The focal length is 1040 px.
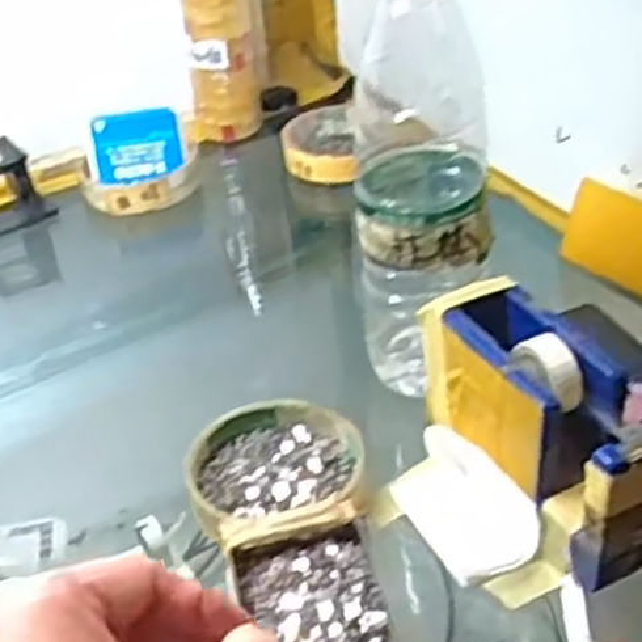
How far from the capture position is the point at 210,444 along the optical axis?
508 mm

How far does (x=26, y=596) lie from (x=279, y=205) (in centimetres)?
63.3

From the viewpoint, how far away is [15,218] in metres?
0.750

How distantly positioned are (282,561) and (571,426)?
0.139m

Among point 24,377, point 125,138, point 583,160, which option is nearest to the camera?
point 583,160

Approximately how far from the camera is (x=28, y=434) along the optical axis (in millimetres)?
879

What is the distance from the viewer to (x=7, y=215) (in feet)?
2.465

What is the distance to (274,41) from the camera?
893 millimetres

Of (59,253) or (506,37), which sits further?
(59,253)

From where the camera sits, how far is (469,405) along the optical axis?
1.524 feet

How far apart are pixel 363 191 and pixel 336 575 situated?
0.592ft

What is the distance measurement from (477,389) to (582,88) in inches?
10.63

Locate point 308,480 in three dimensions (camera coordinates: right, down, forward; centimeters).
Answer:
(-0.6, 7.6, 48.9)

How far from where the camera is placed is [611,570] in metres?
0.413

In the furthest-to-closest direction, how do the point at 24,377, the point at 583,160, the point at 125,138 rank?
the point at 24,377 → the point at 125,138 → the point at 583,160

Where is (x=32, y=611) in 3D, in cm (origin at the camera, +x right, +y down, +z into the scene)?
(-7.6, 7.7, 27.6)

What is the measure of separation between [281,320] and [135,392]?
142mm

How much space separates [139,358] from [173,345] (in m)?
0.031

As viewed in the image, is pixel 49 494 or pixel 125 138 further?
pixel 49 494

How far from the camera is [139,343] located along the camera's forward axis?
2.945 feet

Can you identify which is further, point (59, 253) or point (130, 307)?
point (130, 307)

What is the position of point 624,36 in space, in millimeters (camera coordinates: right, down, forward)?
(173, -162, 594)

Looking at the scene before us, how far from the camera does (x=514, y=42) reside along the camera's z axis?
68.1 centimetres
